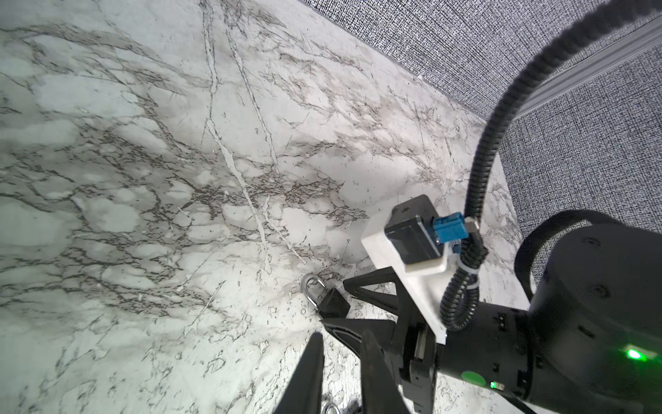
What about the padlock located at <334, 306>, within 30 cm of the jaw tips?

yes

